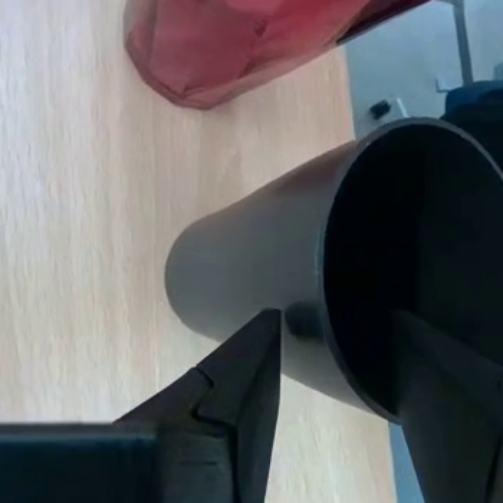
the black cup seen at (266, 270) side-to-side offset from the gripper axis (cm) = left by 2
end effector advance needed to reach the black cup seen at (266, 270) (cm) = 1
